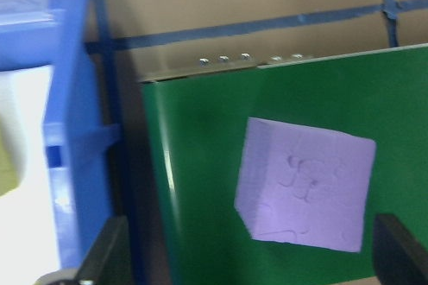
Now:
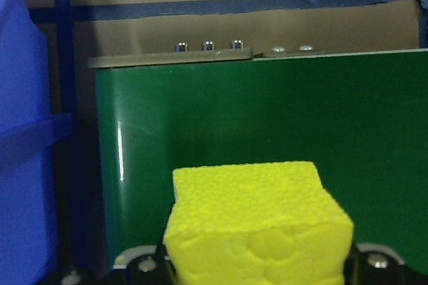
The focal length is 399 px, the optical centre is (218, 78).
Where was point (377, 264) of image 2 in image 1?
on the gripper
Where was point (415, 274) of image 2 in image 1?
on the gripper
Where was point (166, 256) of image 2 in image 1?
on the gripper
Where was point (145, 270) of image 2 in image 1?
on the gripper
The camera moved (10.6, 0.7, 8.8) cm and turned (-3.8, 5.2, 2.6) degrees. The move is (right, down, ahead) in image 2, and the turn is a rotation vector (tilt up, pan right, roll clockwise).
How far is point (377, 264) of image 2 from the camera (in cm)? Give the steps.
In image 1: it moves with the camera, so can't triangulate
Depth ≈ 10.9 cm
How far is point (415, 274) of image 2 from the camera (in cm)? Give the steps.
In image 1: it moves with the camera, so can't triangulate
Depth ≈ 10.6 cm
